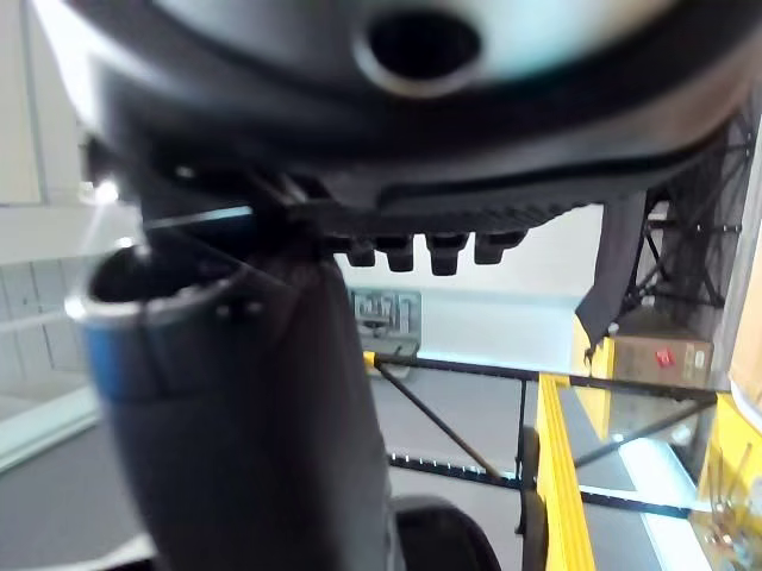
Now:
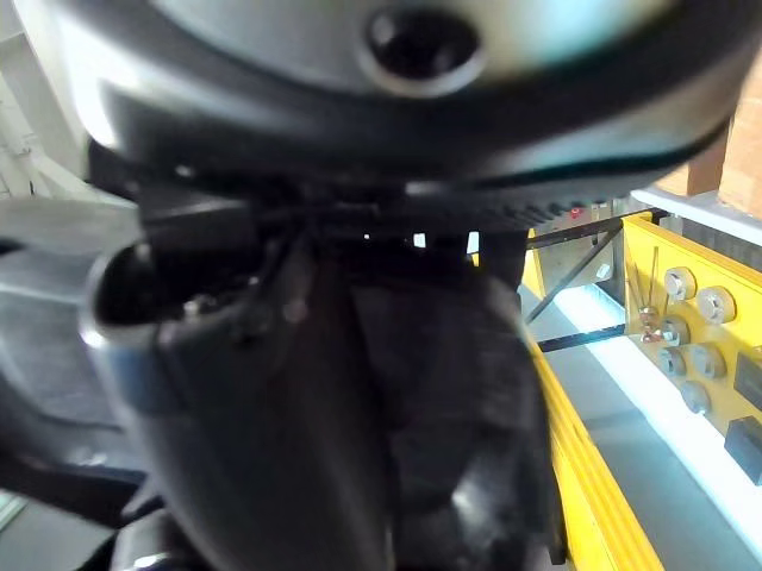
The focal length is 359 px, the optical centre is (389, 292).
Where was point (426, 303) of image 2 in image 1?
out of view
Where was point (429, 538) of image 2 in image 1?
out of view
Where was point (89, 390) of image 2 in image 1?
out of view
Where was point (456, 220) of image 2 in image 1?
on the gripper
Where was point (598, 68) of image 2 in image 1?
on the gripper
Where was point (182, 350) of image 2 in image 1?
on the gripper
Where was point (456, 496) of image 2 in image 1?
out of view
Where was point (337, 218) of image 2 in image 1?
on the gripper
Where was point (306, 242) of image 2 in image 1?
on the gripper
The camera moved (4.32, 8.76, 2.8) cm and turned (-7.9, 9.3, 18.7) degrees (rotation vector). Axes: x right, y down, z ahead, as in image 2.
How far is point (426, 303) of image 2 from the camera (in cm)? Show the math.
In image 1: out of view, so can't triangulate
Depth ~ 8.6 cm
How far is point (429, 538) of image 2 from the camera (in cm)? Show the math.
In image 1: out of view, so can't triangulate
Depth ~ 9.2 cm
